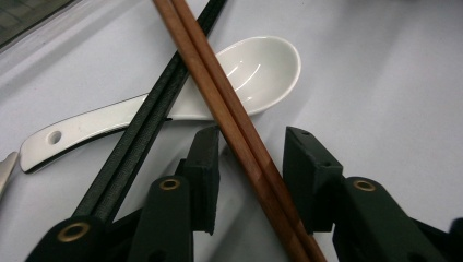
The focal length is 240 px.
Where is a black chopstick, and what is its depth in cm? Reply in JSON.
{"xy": [101, 204], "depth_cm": 7.1}
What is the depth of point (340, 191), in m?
0.067
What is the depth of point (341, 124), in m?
0.127
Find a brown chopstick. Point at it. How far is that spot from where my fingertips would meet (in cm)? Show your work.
Where the fingertips would meet: at (251, 146), depth ≈ 11.4 cm
Brown chopstick: at (238, 130), depth ≈ 9.1 cm
Forward = object depth − fingertip depth = 9.1 − 11.4 = -2.3 cm
Right of the fingertips ≈ -0.7 cm
Down from the fingertips ≈ -0.8 cm
Distance = √(forward² + right² + down²) = √((-2.3)² + (-0.7)² + (-0.8)²) = 2.5 cm
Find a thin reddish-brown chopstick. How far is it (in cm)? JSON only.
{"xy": [268, 166], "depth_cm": 8.8}
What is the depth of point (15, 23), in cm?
13.0
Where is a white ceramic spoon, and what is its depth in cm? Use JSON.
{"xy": [259, 61], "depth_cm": 12.3}
